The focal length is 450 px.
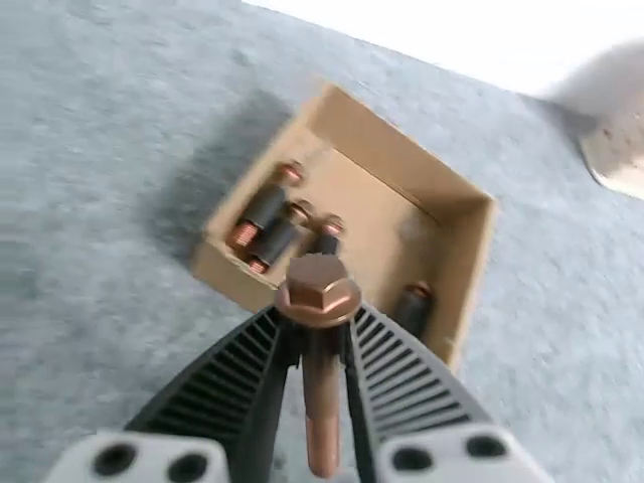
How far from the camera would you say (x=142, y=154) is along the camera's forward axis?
292 mm

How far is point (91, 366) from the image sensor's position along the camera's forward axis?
219 millimetres

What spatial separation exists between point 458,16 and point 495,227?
21.8 centimetres

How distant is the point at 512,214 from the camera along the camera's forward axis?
44.5 cm

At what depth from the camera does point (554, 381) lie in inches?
13.98

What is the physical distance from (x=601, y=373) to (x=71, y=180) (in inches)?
16.75

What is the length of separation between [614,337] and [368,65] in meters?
0.35

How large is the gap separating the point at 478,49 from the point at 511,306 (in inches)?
11.34

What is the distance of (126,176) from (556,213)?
0.42 meters

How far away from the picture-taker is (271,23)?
42.5 centimetres

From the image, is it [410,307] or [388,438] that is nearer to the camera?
[388,438]

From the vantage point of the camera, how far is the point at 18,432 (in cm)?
19.4

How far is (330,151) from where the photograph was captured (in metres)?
0.36

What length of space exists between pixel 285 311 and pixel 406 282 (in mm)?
235

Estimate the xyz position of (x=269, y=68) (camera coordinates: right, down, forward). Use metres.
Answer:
(-0.045, -0.147, 0.391)

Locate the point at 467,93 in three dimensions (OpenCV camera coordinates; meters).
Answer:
(0.170, -0.170, 0.528)

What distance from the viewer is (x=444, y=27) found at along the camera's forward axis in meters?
0.47

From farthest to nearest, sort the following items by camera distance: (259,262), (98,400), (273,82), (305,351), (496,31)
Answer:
(496,31), (273,82), (259,262), (98,400), (305,351)

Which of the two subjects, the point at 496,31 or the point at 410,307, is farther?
the point at 496,31

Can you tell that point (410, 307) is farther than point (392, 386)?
Yes

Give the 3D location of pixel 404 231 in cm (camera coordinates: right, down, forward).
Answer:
(6.6, -0.6, 36.1)

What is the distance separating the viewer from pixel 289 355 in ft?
0.40

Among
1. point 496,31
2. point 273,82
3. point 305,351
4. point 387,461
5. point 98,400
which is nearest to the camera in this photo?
point 387,461
